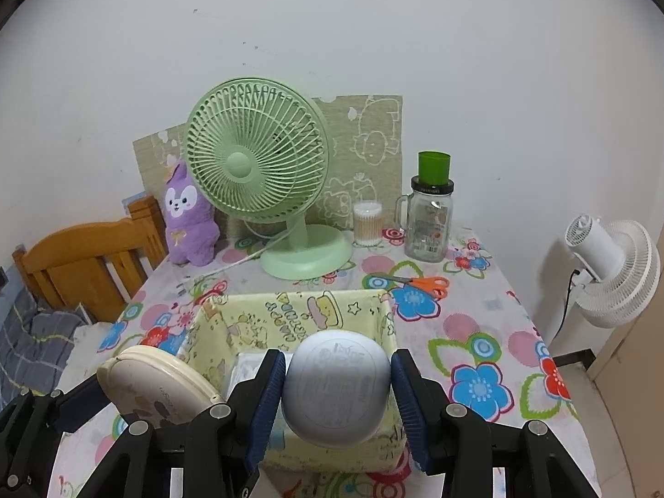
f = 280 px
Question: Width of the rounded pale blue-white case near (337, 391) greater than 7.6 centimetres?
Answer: No.

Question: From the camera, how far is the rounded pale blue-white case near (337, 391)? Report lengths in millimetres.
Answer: About 106 millimetres.

